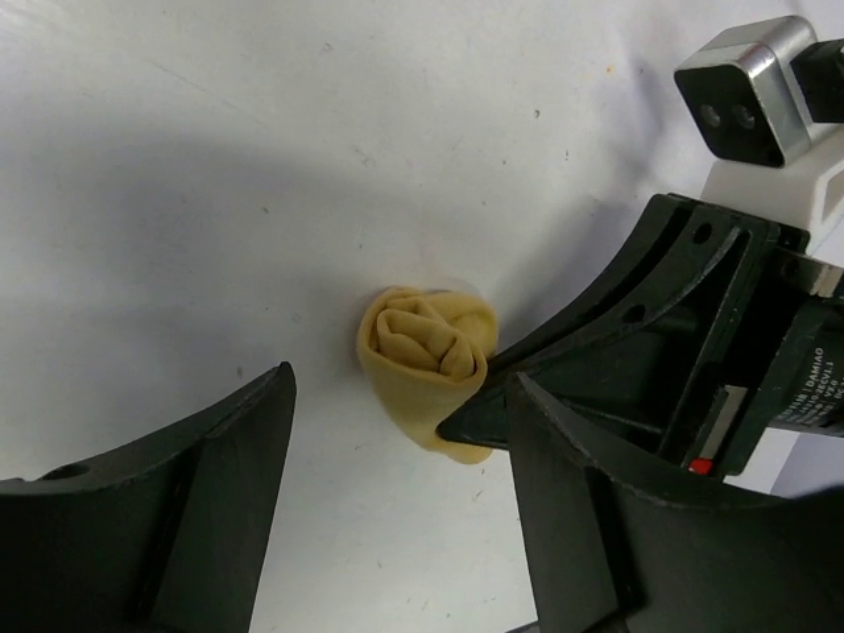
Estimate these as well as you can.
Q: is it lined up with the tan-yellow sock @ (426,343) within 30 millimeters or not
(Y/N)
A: Y
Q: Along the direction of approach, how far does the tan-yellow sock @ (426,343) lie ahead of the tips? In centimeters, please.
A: Something like 2.4 centimeters.
